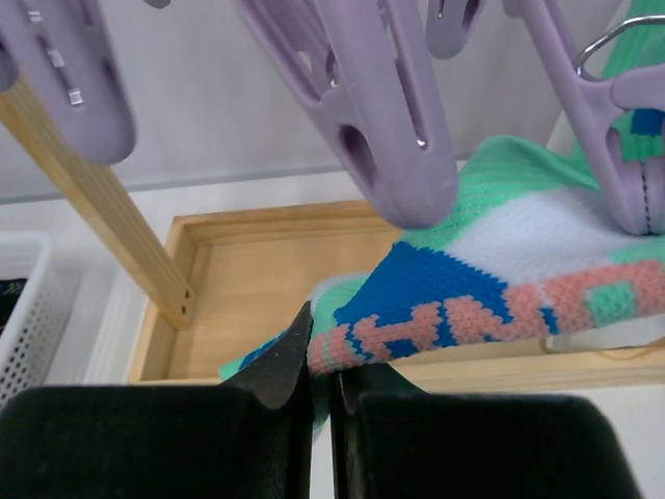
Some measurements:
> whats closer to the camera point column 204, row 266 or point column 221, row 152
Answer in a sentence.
Comparing how far point column 204, row 266 and point column 221, row 152 are from the camera, the nearer is point column 204, row 266.
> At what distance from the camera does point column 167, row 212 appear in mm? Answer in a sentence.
The estimated depth of point column 167, row 212 from the camera is 613 mm.
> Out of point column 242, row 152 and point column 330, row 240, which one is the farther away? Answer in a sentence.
Of point column 242, row 152 and point column 330, row 240, the more distant from the viewpoint is point column 242, row 152.
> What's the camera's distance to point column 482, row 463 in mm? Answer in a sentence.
The depth of point column 482, row 463 is 31 mm.
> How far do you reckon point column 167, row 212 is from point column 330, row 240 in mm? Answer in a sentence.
The 3D distance between point column 167, row 212 and point column 330, row 240 comes to 262 mm.
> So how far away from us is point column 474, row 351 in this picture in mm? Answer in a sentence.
The photo places point column 474, row 351 at a depth of 423 mm.
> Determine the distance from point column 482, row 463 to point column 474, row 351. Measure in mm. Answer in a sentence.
The distance separating point column 482, row 463 and point column 474, row 351 is roughly 425 mm.
